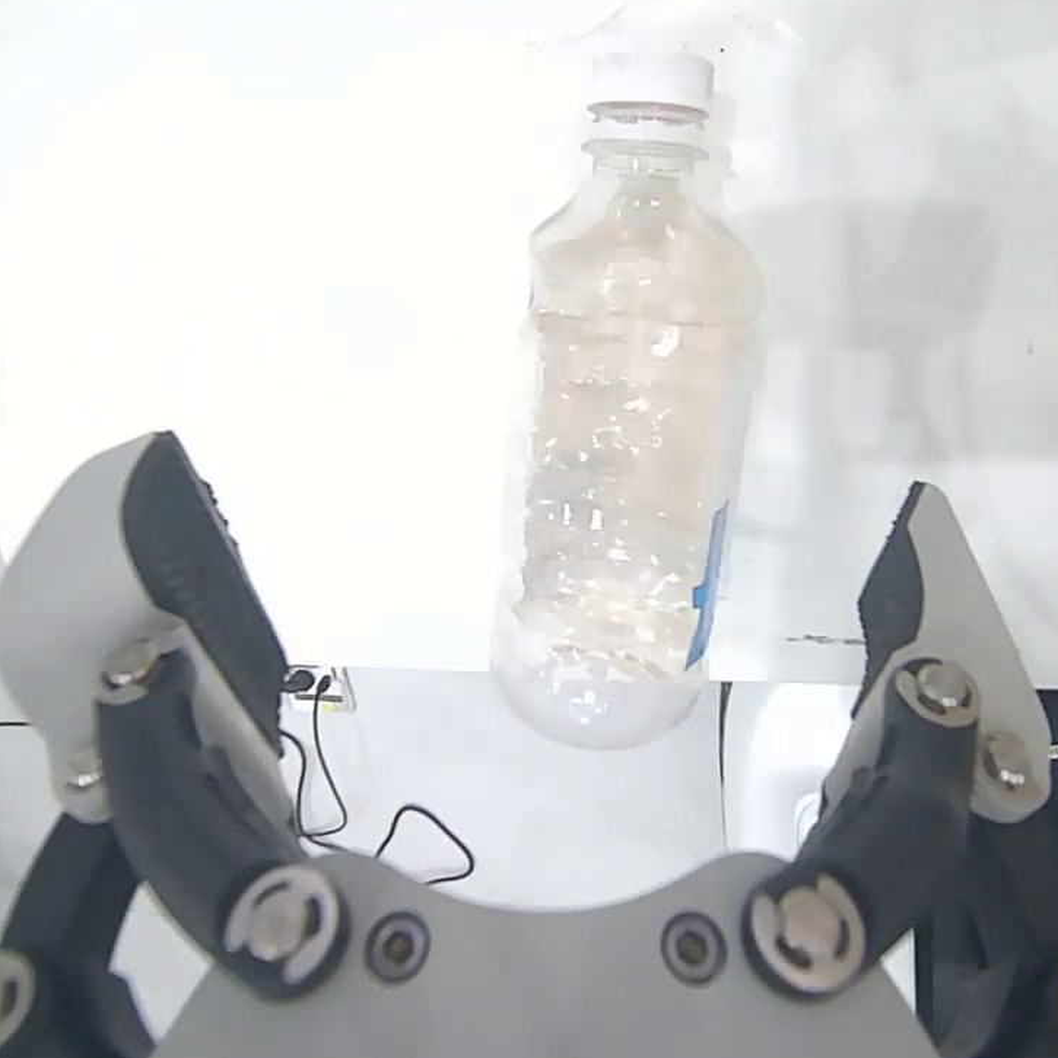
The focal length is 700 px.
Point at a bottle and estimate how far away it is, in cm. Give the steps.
Location: (642, 286)
Edges: (601, 747), (668, 54)
Span in pixels = √((668 − 601)² + (747 − 54)²) = 696 px
Actual span ≈ 17.5 cm
Distance from the camera = focal length × actual span / span in pixels = 700 × 17.5 / 696 = 17.6 cm
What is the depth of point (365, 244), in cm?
23.0
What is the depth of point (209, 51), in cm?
22.3
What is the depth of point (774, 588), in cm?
23.5
